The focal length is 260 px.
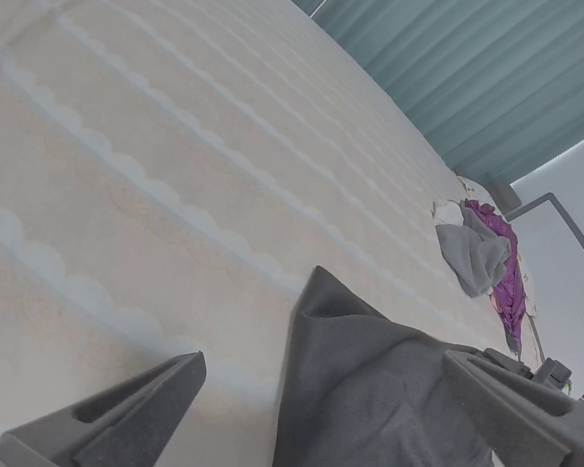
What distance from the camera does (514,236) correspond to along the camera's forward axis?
0.523 metres

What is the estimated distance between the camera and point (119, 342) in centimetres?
10.7

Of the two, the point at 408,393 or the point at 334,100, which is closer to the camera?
the point at 408,393

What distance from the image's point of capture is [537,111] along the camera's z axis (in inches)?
42.09

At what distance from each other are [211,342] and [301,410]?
2.52 inches

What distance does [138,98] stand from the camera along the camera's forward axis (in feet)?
0.584

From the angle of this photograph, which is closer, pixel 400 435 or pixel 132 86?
pixel 400 435

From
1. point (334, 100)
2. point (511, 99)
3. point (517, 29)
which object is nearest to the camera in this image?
point (334, 100)

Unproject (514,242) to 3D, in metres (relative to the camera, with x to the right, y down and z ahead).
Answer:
(0.579, 0.023, 0.527)

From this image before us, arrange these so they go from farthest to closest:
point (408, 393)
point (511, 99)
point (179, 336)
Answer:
point (511, 99), point (408, 393), point (179, 336)

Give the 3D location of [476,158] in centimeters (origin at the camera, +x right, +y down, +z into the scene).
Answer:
(124.7, -52.3, 145.0)

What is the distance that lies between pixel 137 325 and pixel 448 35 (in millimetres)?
1685

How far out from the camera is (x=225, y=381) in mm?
128

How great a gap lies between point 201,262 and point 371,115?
605mm

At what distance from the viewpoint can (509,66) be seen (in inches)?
38.57

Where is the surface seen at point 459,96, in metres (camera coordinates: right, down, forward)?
(0.969, -0.823, 1.219)

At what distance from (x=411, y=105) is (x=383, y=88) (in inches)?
7.85

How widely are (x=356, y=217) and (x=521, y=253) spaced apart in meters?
1.436

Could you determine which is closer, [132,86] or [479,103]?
[132,86]

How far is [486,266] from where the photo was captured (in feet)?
1.435

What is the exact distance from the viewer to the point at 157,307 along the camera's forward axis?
127 millimetres

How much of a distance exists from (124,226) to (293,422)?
0.144 metres

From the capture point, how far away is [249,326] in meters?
0.153
